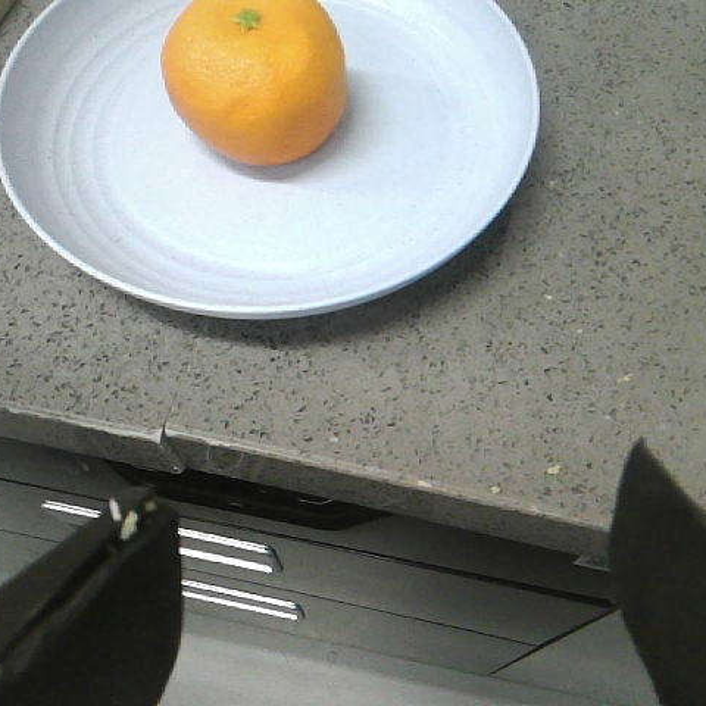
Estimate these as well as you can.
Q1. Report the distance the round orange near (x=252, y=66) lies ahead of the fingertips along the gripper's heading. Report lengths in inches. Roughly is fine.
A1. 8 in ahead.

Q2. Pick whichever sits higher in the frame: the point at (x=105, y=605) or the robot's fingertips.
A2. The robot's fingertips are higher in the frame.

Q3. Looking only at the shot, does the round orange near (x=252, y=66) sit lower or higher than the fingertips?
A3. In the shot, the round orange near (x=252, y=66) appears higher than the fingertips.

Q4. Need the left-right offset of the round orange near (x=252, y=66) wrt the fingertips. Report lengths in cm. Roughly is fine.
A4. It comes to 5 cm left.

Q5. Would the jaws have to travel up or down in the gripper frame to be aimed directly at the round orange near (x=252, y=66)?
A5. Shift up.

